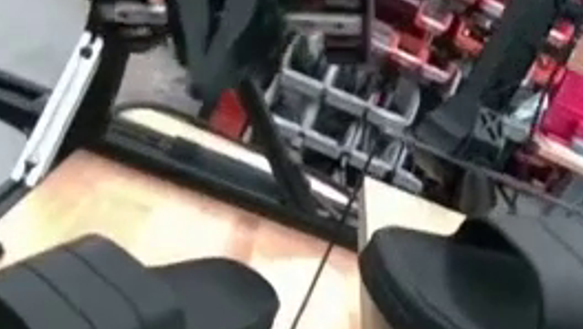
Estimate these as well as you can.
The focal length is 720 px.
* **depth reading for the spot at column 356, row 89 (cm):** 224.1
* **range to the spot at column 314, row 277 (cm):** 62.8
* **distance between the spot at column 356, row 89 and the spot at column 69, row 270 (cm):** 190.4
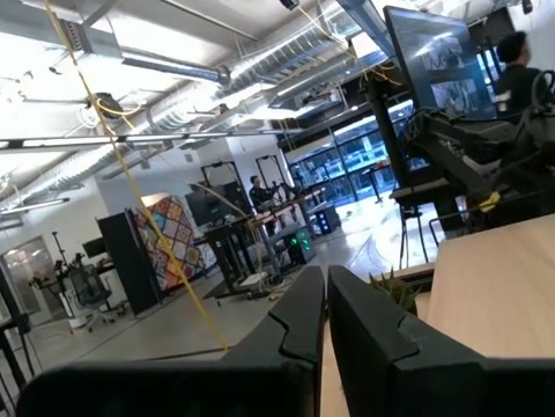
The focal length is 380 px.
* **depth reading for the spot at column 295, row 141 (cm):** 565.2
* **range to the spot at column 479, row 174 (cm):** 66.7
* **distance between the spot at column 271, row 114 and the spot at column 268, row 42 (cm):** 137.8
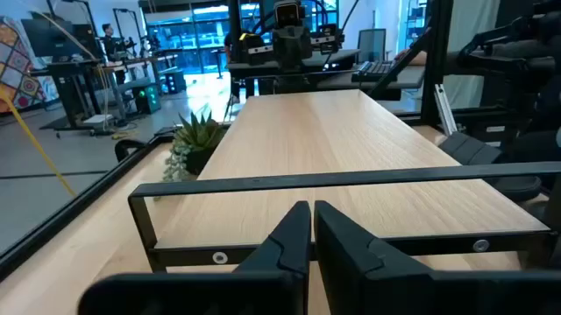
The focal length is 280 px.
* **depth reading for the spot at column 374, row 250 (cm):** 6.6
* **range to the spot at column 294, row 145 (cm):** 27.6
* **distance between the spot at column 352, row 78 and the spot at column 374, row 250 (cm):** 108.5
